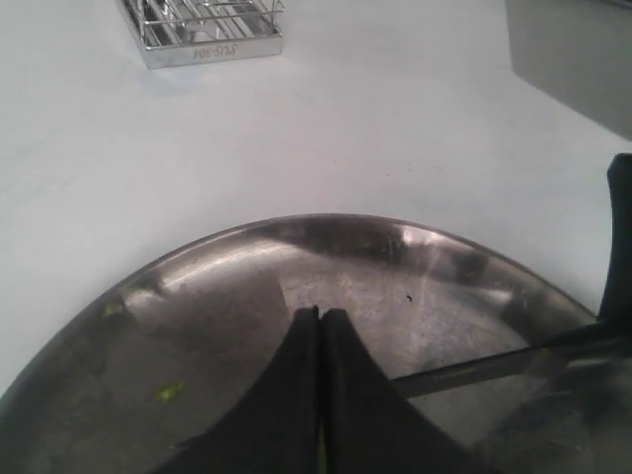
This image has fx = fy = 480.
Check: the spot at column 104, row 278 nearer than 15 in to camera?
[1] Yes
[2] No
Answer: [1]
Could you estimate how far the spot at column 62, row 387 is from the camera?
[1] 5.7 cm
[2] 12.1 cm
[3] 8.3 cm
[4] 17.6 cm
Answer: [4]
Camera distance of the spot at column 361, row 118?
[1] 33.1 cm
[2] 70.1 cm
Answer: [1]
